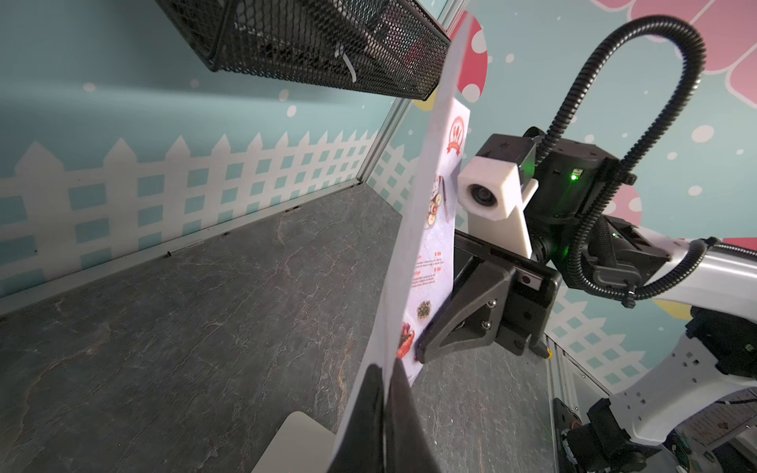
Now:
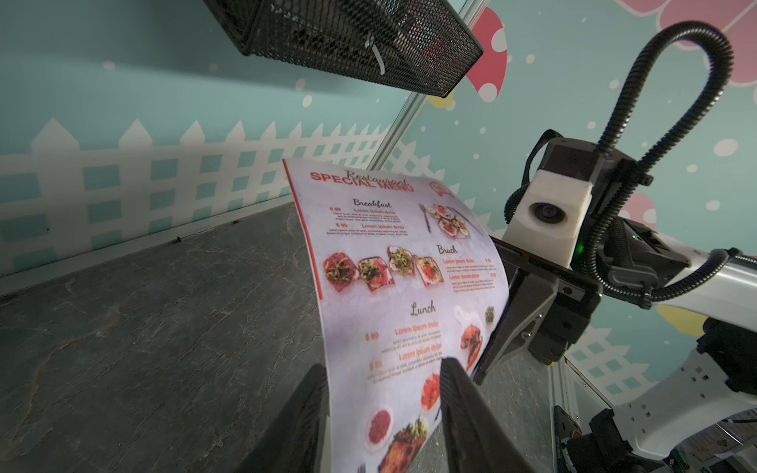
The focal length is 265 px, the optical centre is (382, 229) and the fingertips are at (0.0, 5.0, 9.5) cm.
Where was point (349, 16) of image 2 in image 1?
[316, 28]
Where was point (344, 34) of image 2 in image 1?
[313, 46]
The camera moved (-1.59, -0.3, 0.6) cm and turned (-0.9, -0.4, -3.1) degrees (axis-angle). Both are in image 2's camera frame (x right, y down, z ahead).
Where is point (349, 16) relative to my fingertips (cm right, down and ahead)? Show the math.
Same point in image 1: (316, 28)
Lens distortion: small
Corrected for the turn = (316, 28) rotated by (0.9, 0.4, 3.1) degrees = (328, 18)
Parallax in x = 328 - 349 = -21 px
Pixels from centre = 328 - 382 = -54 px
Depth = (focal length * move right - pixels from centre * move ahead) / parallax = (265 * (-1.59) - (-54) * 0.6) / (-21) = (-421.35 - (-32.4)) / (-21) = -388.95 / (-21) = 18.5 cm
Right of the camera ~ -2.3 cm
Down from the camera ~ -13.9 cm
Offset = (right, down, depth) - fingertips = (-2.3, -13.9, 18.5) - (0.0, 5.0, 9.5) = (-2.3, -18.9, 9.0) cm
Would the fingertips close on that exact spot? no
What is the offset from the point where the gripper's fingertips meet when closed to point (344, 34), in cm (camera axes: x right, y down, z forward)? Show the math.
Same point in image 1: (313, 46)
Lens distortion: small
Corrected for the turn = (313, 46) rotated by (0.9, 0.4, 3.1) degrees = (324, 37)
Parallax in x = 324 - 344 = -20 px
Pixels from centre = 324 - 382 = -58 px
Depth = (focal length * move right - pixels from centre * move ahead) / parallax = (265 * (-1.59) - (-58) * 0.6) / (-20) = (-421.35 - (-34.8)) / (-20) = -386.55 / (-20) = 19.3 cm
Right of the camera ~ -2.7 cm
Down from the camera ~ -13.3 cm
Offset = (right, down, depth) - fingertips = (-2.7, -13.3, 19.3) - (0.0, 5.0, 9.5) = (-2.7, -18.3, 9.8) cm
Would the fingertips close on that exact spot? no
